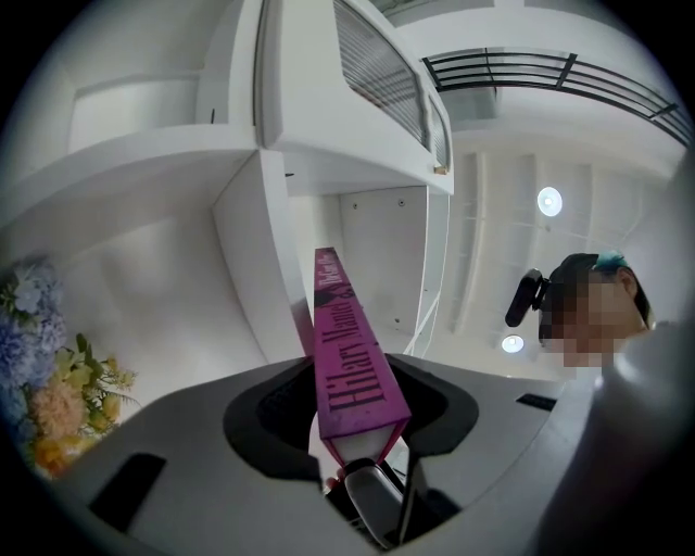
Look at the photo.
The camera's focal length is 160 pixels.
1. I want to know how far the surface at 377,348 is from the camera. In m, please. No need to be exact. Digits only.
0.08
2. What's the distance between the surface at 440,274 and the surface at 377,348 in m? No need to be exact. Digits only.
0.66
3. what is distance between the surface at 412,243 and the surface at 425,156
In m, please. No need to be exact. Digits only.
0.18
